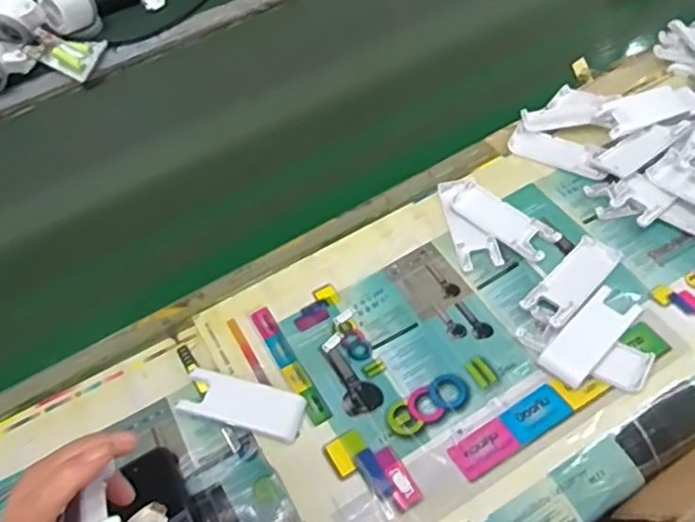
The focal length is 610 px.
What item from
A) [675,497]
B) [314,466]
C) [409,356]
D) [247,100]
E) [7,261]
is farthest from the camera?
[247,100]

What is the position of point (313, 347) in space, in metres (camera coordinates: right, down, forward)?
(-0.031, 0.078, 0.547)

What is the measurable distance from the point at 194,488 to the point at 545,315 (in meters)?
0.327

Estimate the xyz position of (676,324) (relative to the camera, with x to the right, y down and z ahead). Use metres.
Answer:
(0.283, 0.055, 0.523)

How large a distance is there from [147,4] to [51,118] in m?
0.247

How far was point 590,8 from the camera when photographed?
832mm

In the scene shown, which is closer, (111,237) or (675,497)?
(675,497)

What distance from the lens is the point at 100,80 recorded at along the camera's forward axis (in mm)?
817

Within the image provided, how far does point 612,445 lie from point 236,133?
1.722ft

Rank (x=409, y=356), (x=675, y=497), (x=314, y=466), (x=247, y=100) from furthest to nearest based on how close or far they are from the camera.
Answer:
(x=247, y=100)
(x=409, y=356)
(x=314, y=466)
(x=675, y=497)

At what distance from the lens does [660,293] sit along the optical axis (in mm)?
542

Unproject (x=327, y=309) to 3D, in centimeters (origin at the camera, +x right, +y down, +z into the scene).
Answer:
(-1.9, 4.5, 56.9)

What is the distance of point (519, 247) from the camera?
22.77 inches

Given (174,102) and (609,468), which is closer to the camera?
(609,468)

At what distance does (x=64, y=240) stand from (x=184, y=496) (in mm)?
330

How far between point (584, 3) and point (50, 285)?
770 millimetres

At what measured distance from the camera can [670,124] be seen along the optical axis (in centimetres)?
62.9

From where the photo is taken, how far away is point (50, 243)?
25.99 inches

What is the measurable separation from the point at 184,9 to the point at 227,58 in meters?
0.153

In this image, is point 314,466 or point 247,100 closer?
point 314,466

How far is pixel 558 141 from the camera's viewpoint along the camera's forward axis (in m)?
0.657

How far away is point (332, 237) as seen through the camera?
0.617 m

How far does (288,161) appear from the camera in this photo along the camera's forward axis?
0.704 meters
